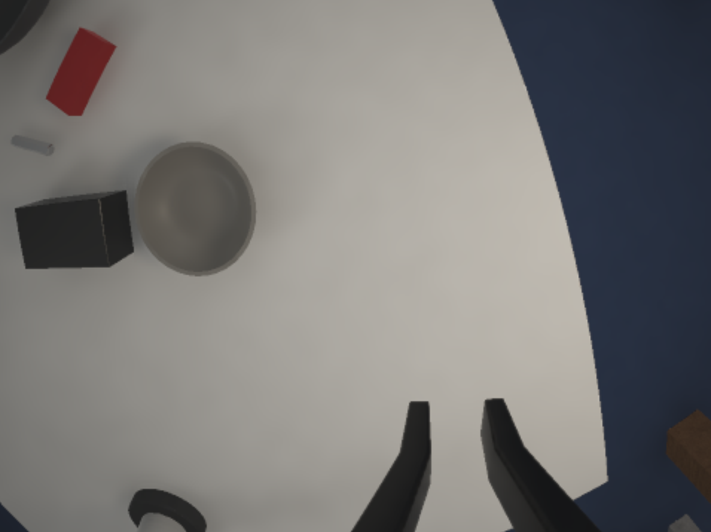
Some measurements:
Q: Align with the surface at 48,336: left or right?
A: The surface at 48,336? left.
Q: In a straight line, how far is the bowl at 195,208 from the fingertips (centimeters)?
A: About 22.6 centimeters straight-line.
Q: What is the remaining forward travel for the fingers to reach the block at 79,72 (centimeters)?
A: 14.4 centimeters or so.
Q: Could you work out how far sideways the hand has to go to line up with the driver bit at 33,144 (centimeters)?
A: Maybe 29.8 centimeters left.
